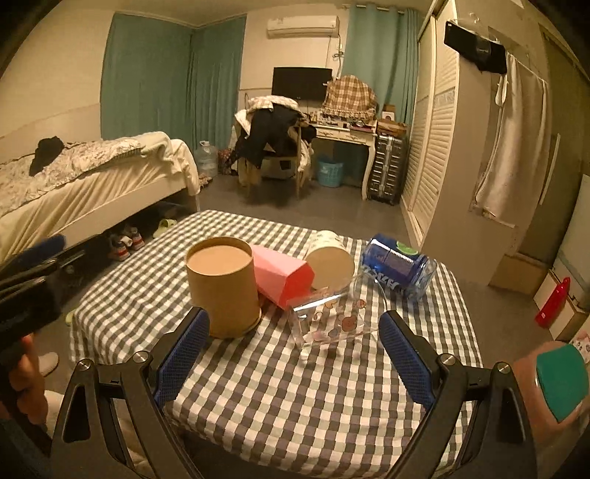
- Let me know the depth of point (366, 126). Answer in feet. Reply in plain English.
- Measured from the camera, point (366, 126) is 7 ft away.
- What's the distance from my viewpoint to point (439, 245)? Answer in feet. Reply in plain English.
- As far as I can tell, point (439, 245) is 4 ft from the camera.
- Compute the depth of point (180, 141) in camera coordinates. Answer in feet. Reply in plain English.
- Looking through the camera, point (180, 141) is about 4 ft away.
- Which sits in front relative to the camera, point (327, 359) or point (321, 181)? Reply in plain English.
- Of point (327, 359) and point (321, 181), nearest the camera position is point (327, 359).
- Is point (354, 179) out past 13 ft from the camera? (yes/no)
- no
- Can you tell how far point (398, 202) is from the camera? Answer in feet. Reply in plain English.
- The distance between the lens and point (398, 202) is 8 ft.
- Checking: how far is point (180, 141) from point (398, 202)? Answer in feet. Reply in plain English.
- The distance from point (180, 141) to point (398, 202) is 7 ft.
